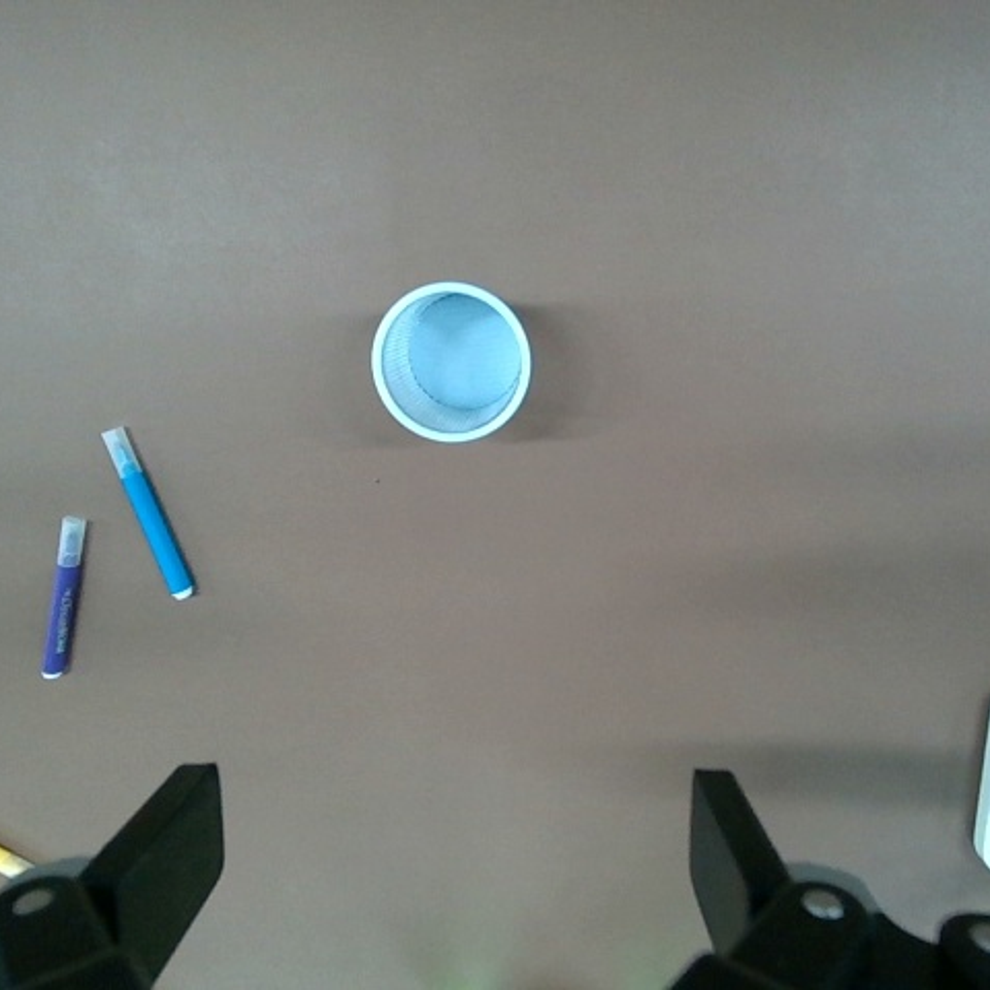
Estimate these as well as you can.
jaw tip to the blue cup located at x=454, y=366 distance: 41 cm
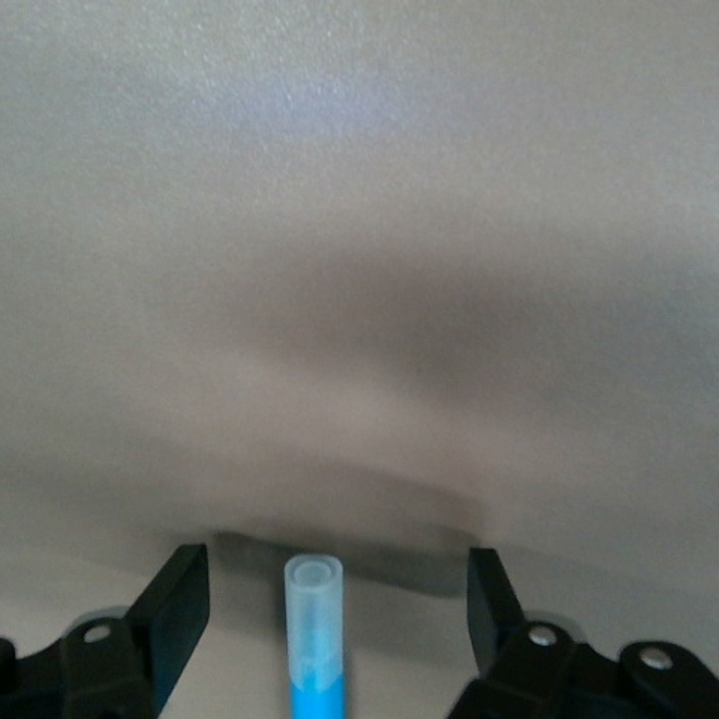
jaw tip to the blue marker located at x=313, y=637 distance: 2 cm
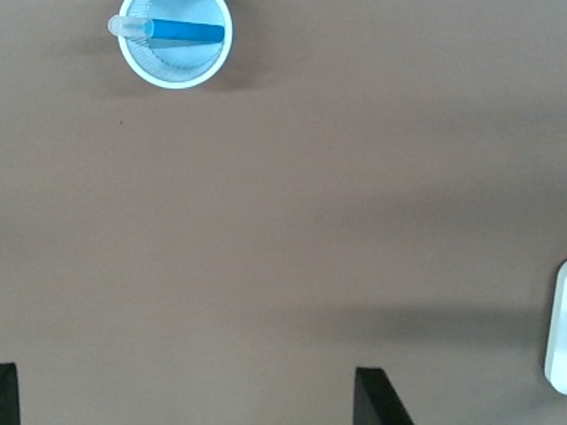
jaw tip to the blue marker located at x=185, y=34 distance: 37 cm
